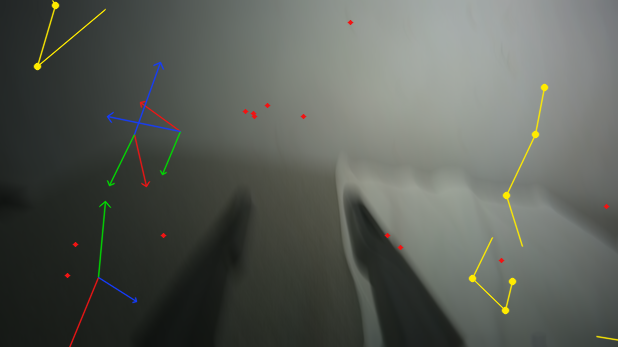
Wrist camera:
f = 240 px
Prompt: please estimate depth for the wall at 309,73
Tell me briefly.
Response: 0.47 metres, roughly.

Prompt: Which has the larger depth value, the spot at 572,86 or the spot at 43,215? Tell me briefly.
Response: The spot at 572,86 is further away.

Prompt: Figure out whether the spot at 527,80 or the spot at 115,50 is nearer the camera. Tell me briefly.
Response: The spot at 527,80 is nearer the lens.

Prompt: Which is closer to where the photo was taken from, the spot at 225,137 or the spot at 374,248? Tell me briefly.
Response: The spot at 374,248 sits closer.

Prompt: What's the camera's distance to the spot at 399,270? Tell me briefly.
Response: Somewhere near 0.07 metres.

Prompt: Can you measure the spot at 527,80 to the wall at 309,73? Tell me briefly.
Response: Looks like 0.40 metres.

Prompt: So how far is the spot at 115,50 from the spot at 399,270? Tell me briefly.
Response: About 0.66 metres apart.

